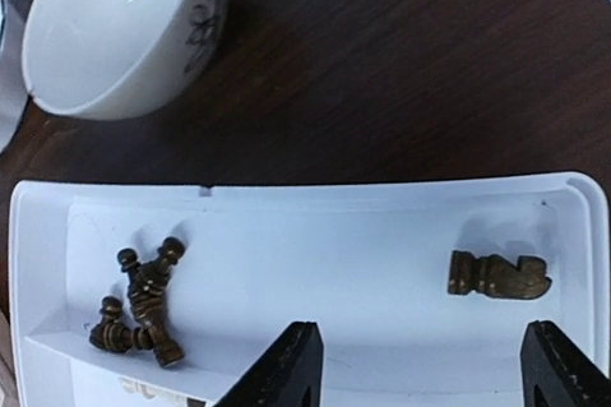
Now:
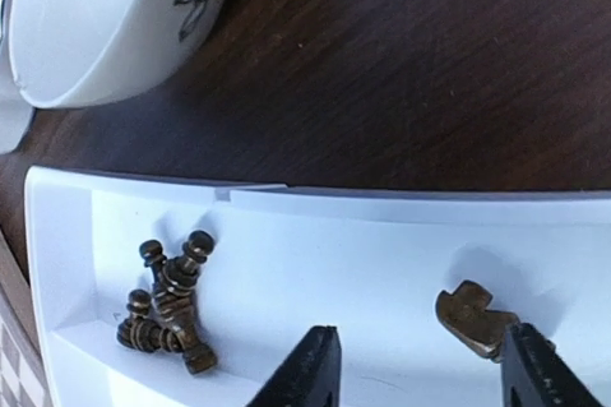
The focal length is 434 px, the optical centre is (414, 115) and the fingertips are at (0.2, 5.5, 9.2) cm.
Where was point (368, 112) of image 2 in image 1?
[329, 143]
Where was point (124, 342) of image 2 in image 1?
[96, 343]
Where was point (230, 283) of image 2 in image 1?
[200, 284]
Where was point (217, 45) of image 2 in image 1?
[203, 84]
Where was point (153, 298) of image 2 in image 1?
[128, 299]
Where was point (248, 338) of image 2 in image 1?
[214, 333]
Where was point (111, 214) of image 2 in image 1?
[89, 229]
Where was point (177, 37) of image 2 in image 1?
[183, 71]
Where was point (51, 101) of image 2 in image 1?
[74, 109]
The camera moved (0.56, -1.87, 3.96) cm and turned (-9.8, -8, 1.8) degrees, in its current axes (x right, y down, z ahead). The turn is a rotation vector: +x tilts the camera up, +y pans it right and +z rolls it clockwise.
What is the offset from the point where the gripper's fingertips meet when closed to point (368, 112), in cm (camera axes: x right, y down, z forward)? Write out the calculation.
Same point in image 1: (329, 143)
Lens distortion: small
Corrected for the turn = (329, 143) rotated by (9.8, 8, -1.8) degrees = (390, 70)
Parallax in y = 70 − 112 = -42 px
Pixels from centre = 70 − 115 = -45 px
Depth = (focal length × move down − pixels from centre × move ahead) / parallax = (434 × (-1.87) − (-45) × 3.96) / (-42) = (-811.58 − (-178.2)) / (-42) = -633.38 / (-42) = 15.1 cm
Right of the camera = (x − centre x) × depth / focal length = (368 − 414) × 15.1 / 434 = -1.6 cm
Down from the camera = (y − centre y) × depth / focal length = (112 − 115) × 15.1 / 434 = -0.1 cm
From the fingertips = (right, down, depth) − fingertips = (-1.6, -0.1, 15.1) − (0.2, 5.5, 9.2) = (-1.8, -5.6, 5.9) cm
Would the fingertips close on that exact spot? no
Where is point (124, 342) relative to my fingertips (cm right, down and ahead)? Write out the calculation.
Same point in image 1: (96, 343)
Lens distortion: noticeable, but triangulation still works here
Corrected for the turn = (96, 343) rotated by (9.8, 8, -1.8) degrees = (203, 249)
Parallax in y = 249 − 342 = -93 px
Pixels from centre = 249 − 115 = 134 px
Depth = (focal length × move down − pixels from centre × move ahead) / parallax = (434 × (-1.87) − 134 × 3.96) / (-93) = (-811.58 − 530.64) / (-93) = -1342.22 / (-93) = 14.4 cm
Right of the camera ≈ -12.9 cm
Down from the camera ≈ 10.1 cm
From the fingertips = (right, down, depth) − fingertips = (-12.9, 10.1, 14.4) − (0.2, 5.5, 9.2) = (-13.1, 4.6, 5.2) cm
Would the fingertips close on that exact spot? no
